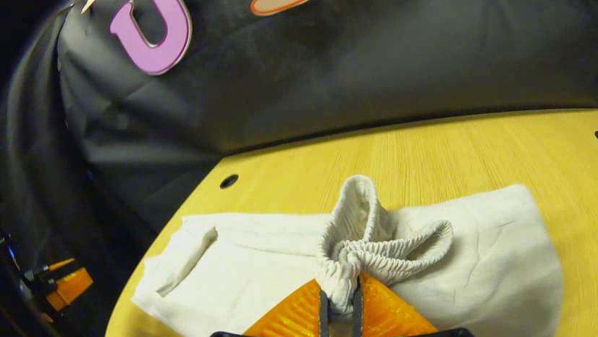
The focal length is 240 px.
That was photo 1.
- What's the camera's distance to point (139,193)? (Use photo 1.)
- Roughly 885 mm
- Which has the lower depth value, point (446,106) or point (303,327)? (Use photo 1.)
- Point (303,327)
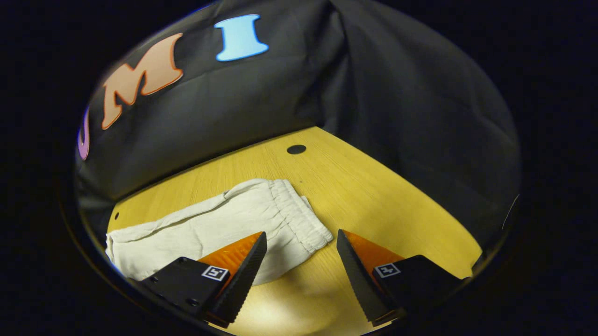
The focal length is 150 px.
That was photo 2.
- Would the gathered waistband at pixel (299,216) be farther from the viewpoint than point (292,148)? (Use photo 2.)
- Nope
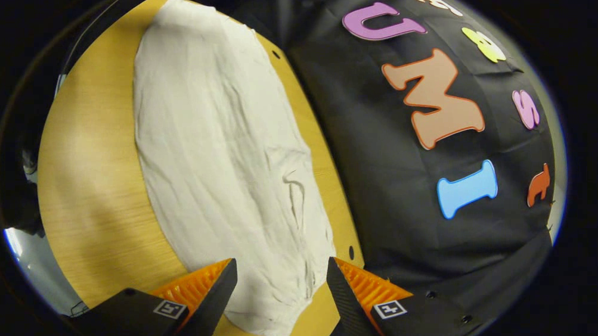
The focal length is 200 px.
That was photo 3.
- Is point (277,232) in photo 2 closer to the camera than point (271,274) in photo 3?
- Yep
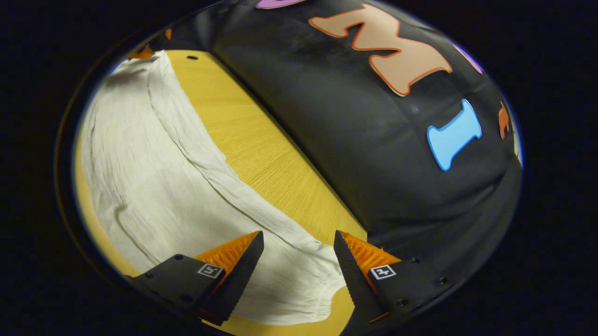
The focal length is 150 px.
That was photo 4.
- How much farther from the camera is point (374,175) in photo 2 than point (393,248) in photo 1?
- 158 mm
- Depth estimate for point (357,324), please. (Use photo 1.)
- Roughly 74 mm
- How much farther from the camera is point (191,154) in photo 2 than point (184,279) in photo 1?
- 142 mm
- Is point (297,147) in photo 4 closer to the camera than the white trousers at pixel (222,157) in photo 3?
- Nope
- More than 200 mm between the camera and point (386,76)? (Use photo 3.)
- Yep
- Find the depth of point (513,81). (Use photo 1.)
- Roughly 303 mm
